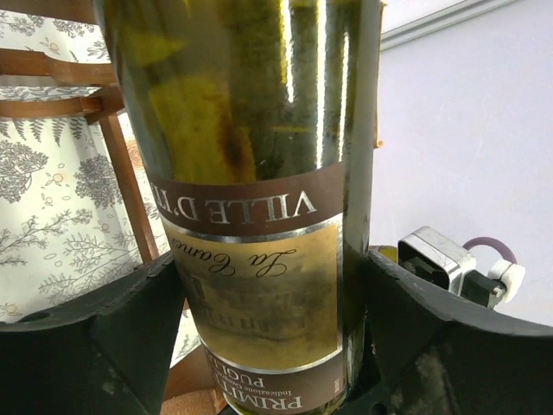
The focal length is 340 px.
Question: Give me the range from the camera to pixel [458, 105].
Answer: Maybe 683 millimetres.

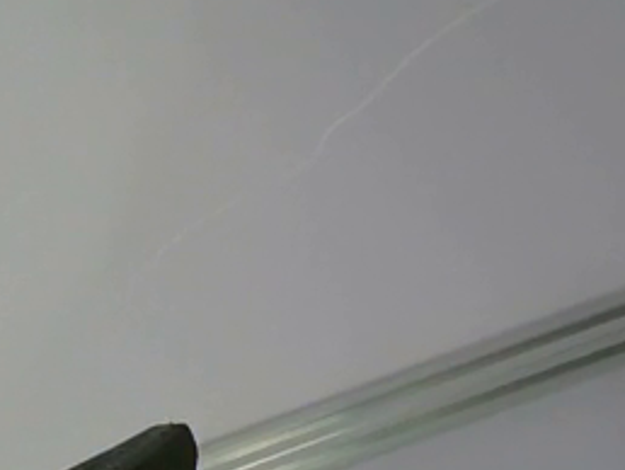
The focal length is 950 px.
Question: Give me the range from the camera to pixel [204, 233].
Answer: Maybe 506 millimetres.

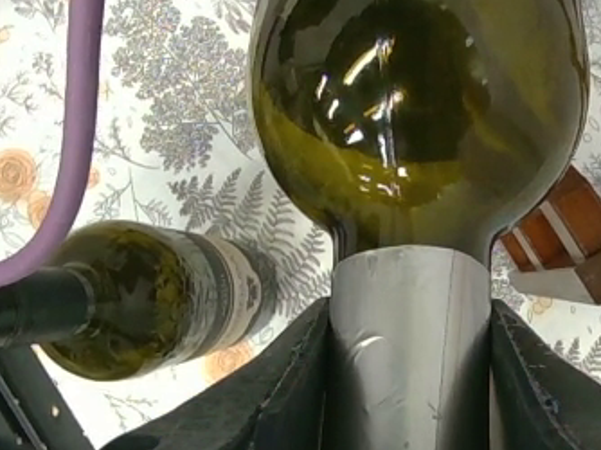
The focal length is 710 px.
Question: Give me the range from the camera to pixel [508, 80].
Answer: Maybe 129 millimetres.

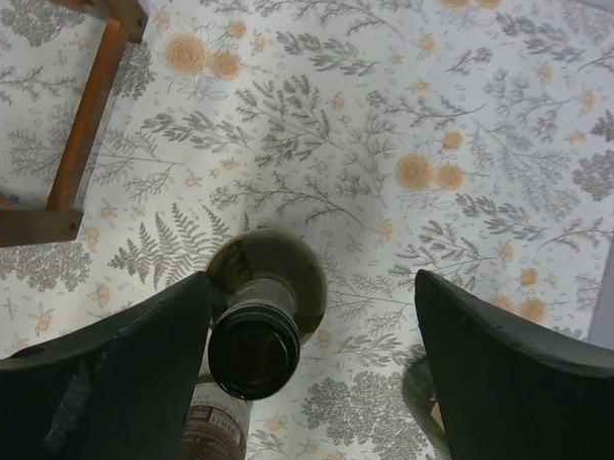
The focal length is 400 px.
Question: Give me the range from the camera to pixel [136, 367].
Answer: Maybe 88 millimetres.

